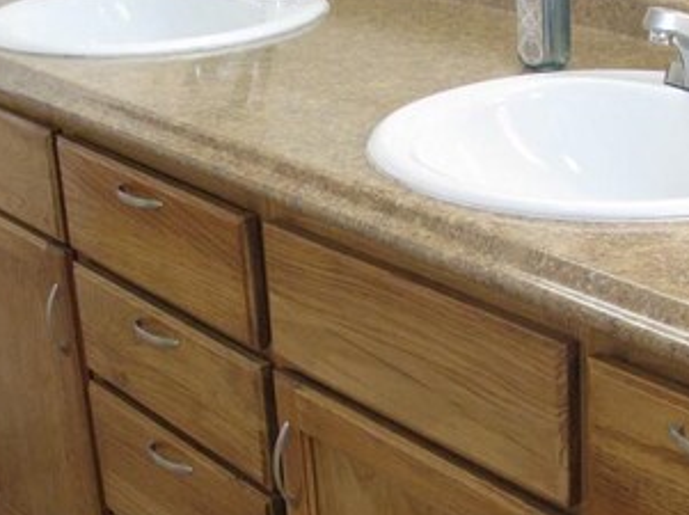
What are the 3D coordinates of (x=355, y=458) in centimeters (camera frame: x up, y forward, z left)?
(-18, 145, -1)

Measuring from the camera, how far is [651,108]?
1518 mm

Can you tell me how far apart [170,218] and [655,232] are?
599 millimetres

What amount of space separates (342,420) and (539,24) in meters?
0.47

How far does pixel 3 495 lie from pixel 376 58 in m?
0.89

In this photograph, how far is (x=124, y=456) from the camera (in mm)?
1880

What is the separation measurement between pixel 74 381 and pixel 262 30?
47 centimetres

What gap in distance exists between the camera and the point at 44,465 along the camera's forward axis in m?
2.11

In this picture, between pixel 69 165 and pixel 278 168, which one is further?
pixel 69 165

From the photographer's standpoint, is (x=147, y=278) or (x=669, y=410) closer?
(x=669, y=410)

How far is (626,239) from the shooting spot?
1.17m

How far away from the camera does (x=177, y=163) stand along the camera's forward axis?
159 cm

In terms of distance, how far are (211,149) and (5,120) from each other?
49cm

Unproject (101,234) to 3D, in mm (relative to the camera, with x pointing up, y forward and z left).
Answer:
(24, 1777, 261)

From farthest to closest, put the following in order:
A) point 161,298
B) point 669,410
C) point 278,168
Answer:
1. point 161,298
2. point 278,168
3. point 669,410

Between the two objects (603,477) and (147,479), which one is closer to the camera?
(603,477)

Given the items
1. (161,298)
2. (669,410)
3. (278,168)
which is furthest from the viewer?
(161,298)

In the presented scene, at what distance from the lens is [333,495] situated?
150 centimetres

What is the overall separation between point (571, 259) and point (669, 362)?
0.36 ft

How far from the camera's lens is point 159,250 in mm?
1667

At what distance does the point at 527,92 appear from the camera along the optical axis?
5.13ft

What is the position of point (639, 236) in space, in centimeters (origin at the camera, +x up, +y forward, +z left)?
(2, 118, -22)

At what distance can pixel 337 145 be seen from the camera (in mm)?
1460
